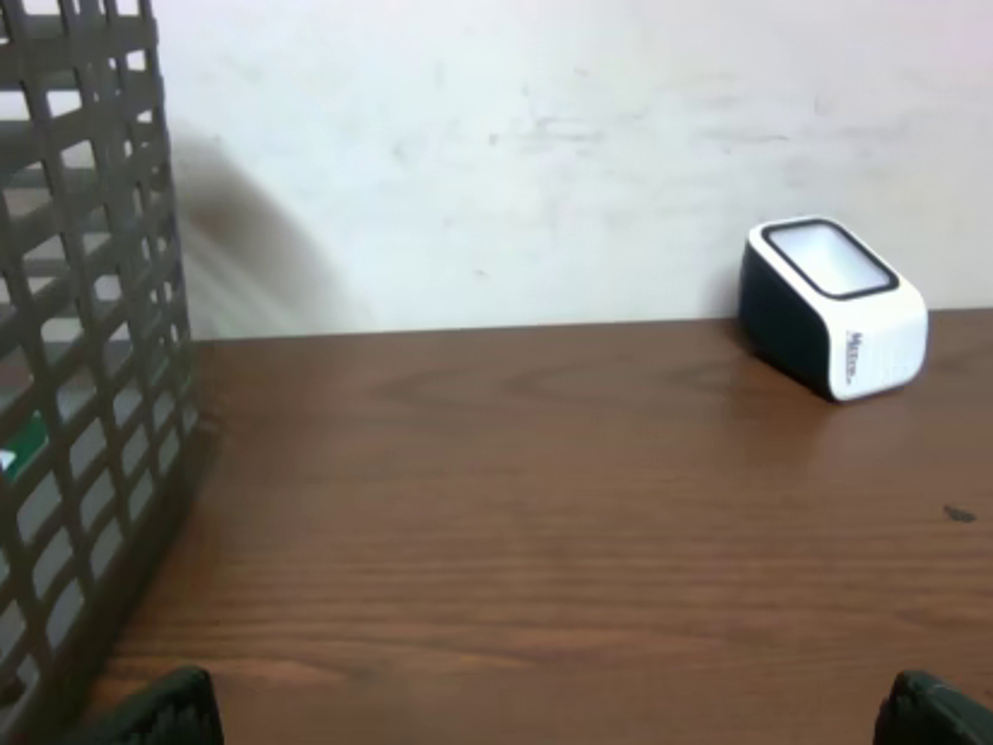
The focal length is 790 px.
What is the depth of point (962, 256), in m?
0.64
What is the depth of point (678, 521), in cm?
40.2
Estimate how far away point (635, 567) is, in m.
0.37
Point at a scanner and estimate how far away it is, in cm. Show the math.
Position in the image: (835, 307)
Edges: (743, 254), (918, 370)
Apparent size = √((918 − 743)² + (370 − 254)²) = 210 px
True size ≈ 14.1 cm
Distance from the camera = focal length × true size ÷ apparent size = 790 × 14.1 ÷ 210 = 53.0 cm
